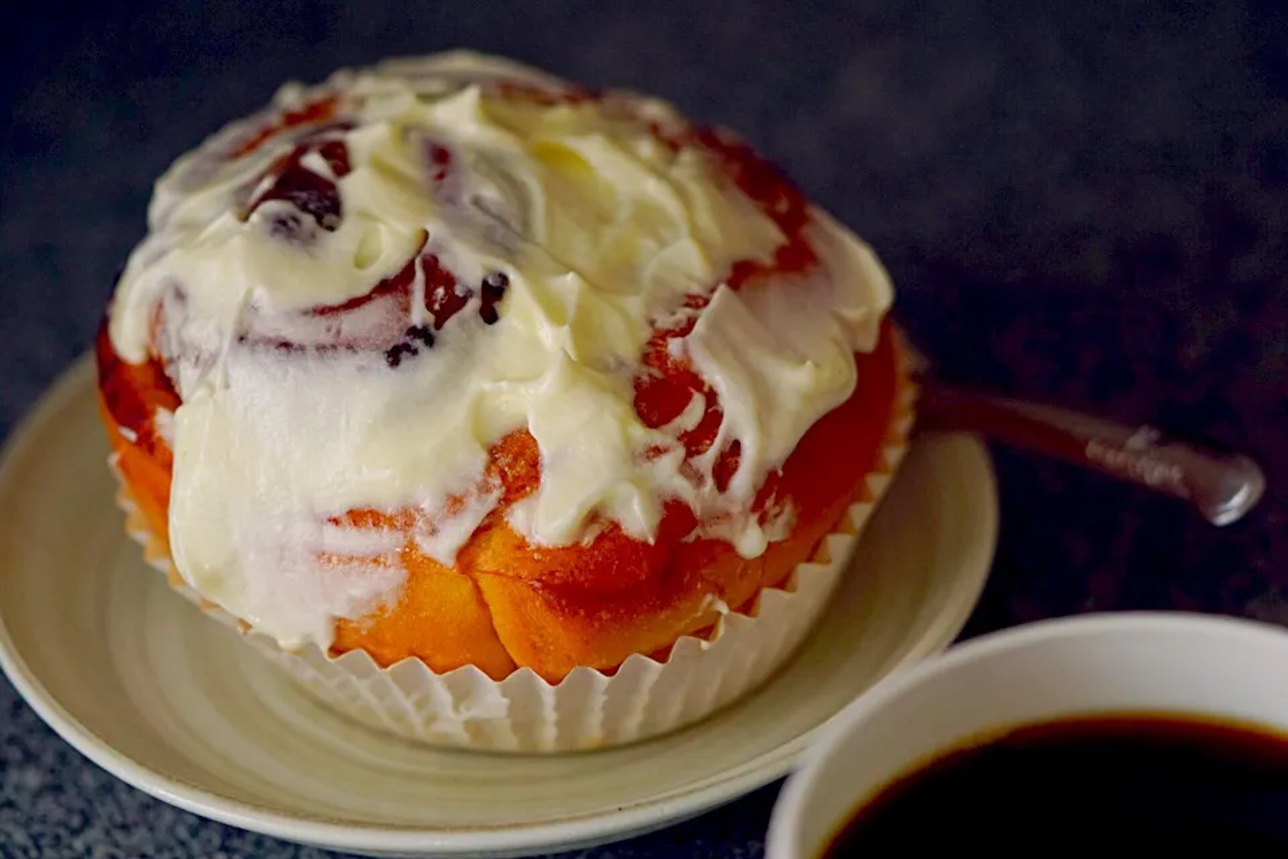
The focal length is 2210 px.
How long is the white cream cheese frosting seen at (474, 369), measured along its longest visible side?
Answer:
8.8 centimetres
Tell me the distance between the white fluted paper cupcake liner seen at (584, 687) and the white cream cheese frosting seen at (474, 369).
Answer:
4.0 centimetres
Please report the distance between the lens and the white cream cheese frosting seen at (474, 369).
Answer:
25.1 centimetres
